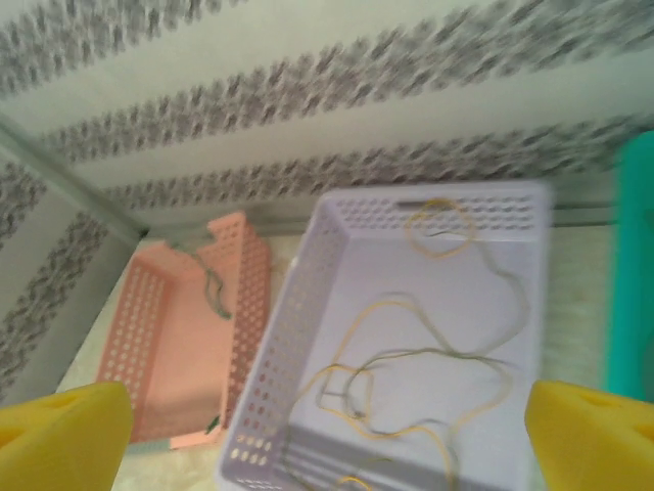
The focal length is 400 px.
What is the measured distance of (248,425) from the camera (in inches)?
15.60

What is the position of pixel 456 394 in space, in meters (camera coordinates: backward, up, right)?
(-0.387, -0.140, 0.125)

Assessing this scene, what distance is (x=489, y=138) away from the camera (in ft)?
1.37

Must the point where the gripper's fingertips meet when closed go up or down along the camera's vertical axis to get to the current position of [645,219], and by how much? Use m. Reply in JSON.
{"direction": "up", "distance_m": 0.060}

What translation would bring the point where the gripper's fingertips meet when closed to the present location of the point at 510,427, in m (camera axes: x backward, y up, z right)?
(-0.259, -0.121, 0.161)

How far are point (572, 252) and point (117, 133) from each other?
24.21 inches

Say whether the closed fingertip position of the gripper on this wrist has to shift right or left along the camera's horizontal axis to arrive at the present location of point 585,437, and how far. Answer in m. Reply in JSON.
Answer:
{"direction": "right", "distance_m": 0.048}

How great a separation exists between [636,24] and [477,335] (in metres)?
0.29

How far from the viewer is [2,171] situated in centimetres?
64.4

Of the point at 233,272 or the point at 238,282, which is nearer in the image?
the point at 238,282

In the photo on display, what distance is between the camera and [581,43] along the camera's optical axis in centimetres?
31.5

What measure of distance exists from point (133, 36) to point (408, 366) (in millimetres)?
459

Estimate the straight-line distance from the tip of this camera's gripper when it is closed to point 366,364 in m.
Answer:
0.36

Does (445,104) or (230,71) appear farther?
(230,71)

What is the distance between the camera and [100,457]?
83mm

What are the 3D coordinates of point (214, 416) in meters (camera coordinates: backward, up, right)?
(-0.491, -0.205, -0.139)

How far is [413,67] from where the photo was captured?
37.2cm

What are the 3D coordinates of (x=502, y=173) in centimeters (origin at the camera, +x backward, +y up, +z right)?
(-45.2, 8.6, 19.8)

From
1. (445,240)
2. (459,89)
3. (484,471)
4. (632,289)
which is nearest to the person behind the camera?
(632,289)

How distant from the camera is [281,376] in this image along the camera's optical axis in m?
0.44

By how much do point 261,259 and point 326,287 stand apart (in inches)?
4.53

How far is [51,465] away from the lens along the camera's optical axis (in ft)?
0.23

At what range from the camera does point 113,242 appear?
80.9 cm

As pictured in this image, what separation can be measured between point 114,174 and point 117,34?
1.017ft

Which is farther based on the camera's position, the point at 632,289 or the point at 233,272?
the point at 233,272

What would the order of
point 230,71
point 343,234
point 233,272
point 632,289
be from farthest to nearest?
1. point 233,272
2. point 343,234
3. point 230,71
4. point 632,289

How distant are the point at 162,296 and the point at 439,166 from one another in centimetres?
46.1
